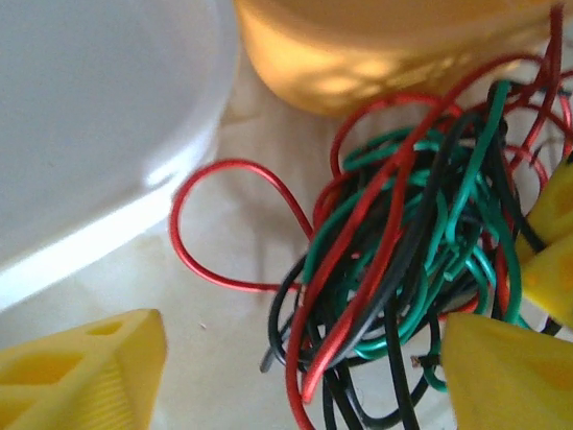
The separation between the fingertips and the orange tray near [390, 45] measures 8 cm.
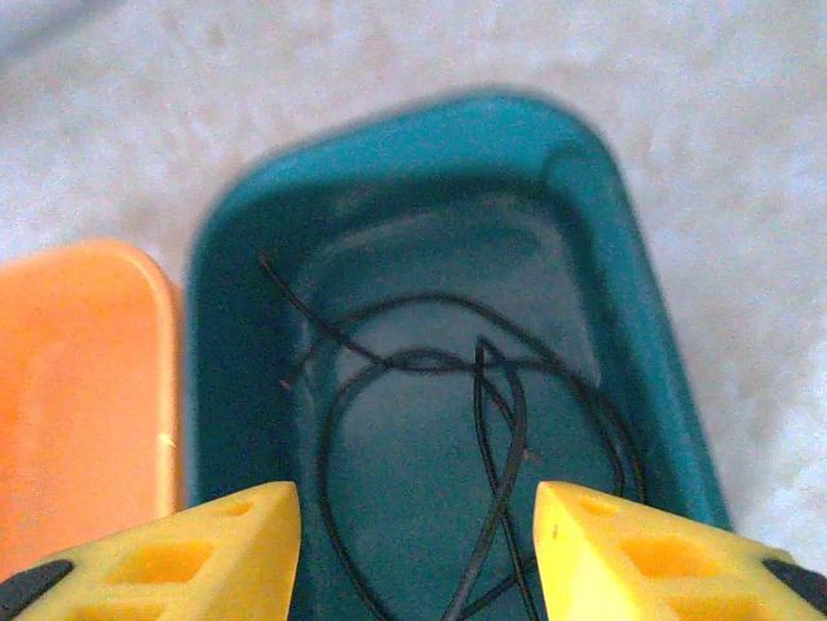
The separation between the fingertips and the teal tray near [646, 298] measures 10 cm.
